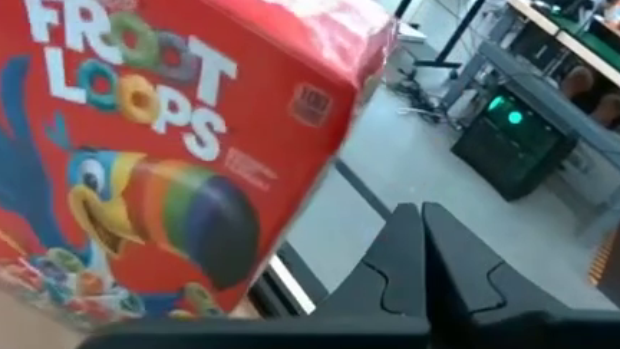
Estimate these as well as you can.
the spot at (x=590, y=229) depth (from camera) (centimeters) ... 245
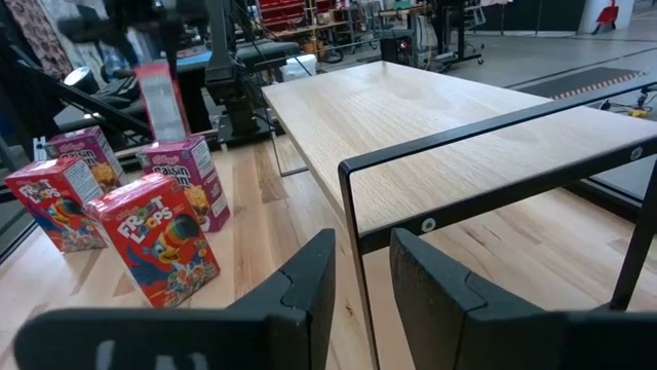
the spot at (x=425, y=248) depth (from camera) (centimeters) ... 9
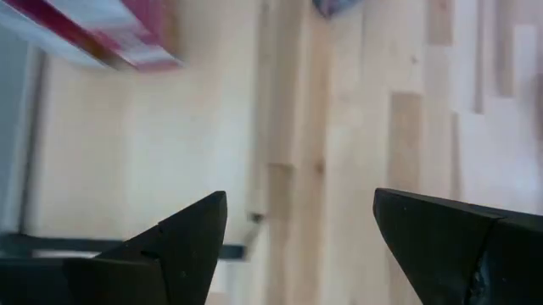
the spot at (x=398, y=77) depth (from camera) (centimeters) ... 40
